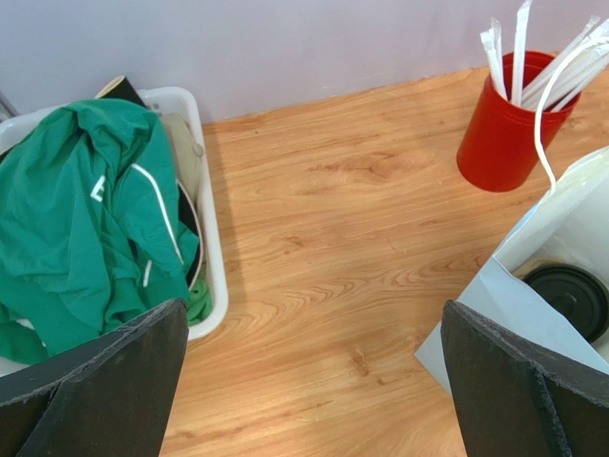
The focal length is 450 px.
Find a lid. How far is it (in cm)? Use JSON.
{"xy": [572, 301], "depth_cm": 45.0}
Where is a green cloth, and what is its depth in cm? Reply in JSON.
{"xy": [72, 241], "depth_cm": 41.2}
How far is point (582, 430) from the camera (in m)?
0.070
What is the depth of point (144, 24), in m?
0.540
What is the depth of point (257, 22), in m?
0.579
